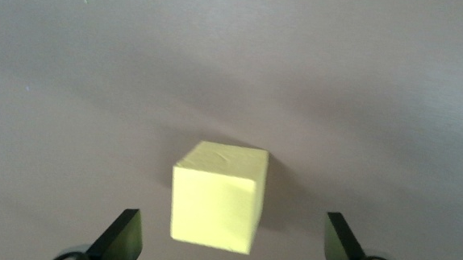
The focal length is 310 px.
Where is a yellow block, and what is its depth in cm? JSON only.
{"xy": [219, 179], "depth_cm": 21.9}
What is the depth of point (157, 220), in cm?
30.7
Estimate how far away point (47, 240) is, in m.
0.33
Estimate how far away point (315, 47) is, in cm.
25.0
